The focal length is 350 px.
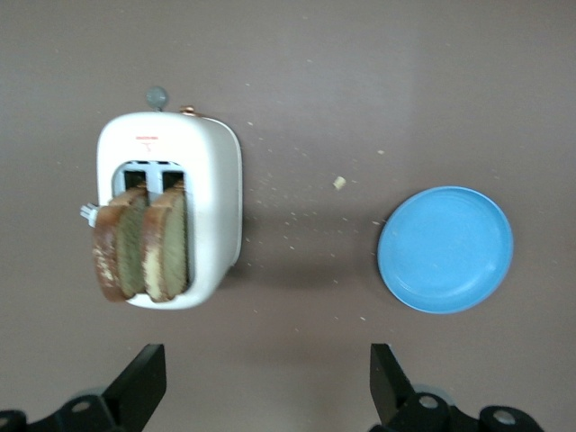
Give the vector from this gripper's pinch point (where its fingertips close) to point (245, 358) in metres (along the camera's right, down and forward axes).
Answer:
(-0.067, 0.173, 0.425)

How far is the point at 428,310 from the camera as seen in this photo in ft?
1.78

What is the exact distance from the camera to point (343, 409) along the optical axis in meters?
0.60

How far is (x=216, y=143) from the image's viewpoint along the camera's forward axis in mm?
394

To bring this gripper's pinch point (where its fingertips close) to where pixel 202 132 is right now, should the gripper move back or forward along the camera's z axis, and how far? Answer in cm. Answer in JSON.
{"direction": "forward", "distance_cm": 20.2}

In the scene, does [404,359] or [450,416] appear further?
[404,359]

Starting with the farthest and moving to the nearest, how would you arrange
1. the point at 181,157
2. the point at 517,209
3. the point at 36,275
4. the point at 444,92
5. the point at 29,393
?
1. the point at 29,393
2. the point at 36,275
3. the point at 517,209
4. the point at 444,92
5. the point at 181,157

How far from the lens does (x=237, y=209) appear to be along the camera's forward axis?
49.4 cm

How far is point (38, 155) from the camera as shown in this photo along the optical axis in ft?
1.72

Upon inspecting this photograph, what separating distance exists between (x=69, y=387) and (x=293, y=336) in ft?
1.34

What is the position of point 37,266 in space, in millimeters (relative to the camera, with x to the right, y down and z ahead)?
(-413, 76, 563)

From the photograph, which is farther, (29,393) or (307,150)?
(29,393)

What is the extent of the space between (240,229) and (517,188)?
0.42m

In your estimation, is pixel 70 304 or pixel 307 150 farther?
pixel 70 304

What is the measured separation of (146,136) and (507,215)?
51.4 centimetres

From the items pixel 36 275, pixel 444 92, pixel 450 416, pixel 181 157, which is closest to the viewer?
pixel 450 416

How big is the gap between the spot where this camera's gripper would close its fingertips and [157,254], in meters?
0.18

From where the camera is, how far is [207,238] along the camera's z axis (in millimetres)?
381

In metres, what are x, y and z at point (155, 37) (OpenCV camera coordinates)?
(-0.190, -0.256, 0.485)

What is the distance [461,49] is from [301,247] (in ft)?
1.19

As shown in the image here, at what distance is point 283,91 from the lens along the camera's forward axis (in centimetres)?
49.7

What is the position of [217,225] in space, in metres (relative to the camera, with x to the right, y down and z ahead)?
(-0.082, 0.006, 0.390)

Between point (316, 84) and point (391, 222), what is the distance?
0.23 metres

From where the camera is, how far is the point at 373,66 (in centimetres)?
48.7

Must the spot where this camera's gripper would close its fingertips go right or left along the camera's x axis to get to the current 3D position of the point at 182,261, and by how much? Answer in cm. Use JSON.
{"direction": "left", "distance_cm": 10.7}

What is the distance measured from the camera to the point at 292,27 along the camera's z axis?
0.48m

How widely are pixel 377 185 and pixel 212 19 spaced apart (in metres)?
0.33
